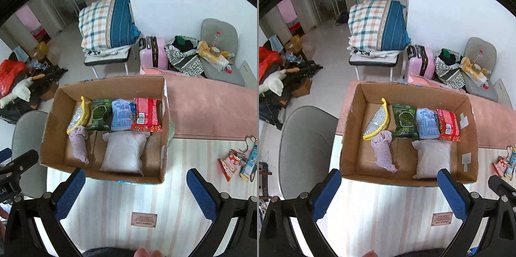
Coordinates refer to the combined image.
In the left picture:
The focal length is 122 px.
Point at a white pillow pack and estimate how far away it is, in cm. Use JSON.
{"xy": [123, 151], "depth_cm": 29.5}
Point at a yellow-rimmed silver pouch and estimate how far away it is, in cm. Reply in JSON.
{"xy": [78, 116], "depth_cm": 36.5}
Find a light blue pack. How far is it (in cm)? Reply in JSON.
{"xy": [123, 114], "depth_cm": 34.1}
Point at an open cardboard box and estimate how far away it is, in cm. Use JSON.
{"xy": [53, 126], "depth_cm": 33.0}
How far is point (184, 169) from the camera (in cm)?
32.1
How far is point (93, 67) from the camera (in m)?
1.054
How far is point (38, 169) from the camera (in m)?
0.380
